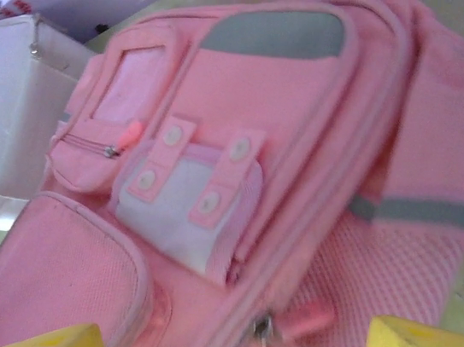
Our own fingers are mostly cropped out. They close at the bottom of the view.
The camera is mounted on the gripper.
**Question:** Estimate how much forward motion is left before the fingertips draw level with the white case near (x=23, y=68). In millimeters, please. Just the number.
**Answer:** 318

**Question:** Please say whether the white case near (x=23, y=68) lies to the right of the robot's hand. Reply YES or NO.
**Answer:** NO.

